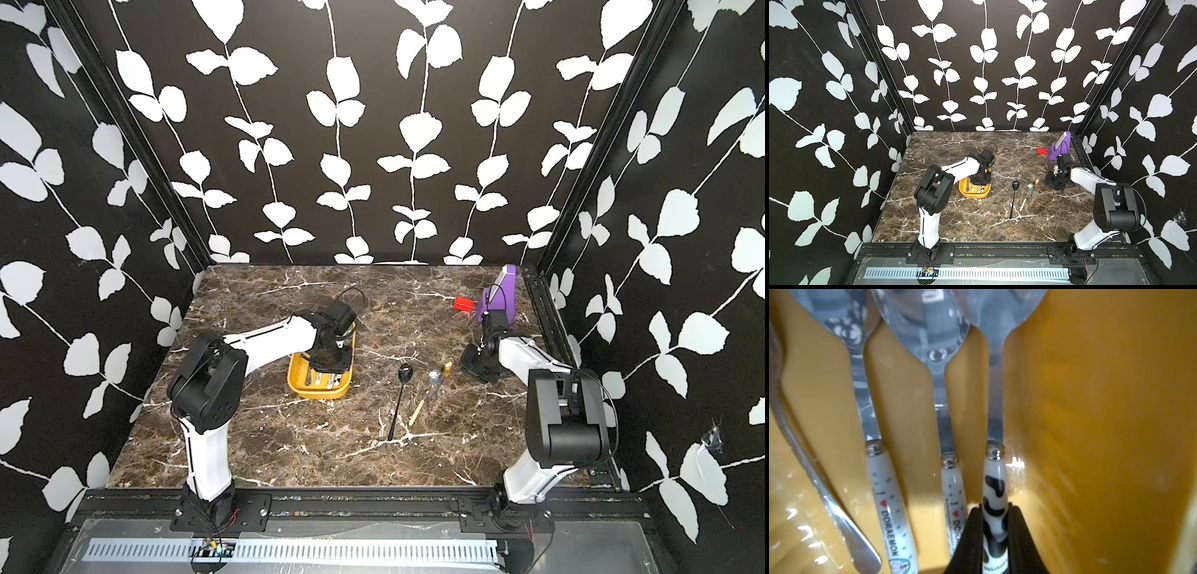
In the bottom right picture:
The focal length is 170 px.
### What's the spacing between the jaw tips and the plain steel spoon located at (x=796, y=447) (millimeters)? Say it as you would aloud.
One hundred one millimetres.

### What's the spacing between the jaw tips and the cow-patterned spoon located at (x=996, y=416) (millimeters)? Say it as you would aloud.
Fifty-four millimetres.

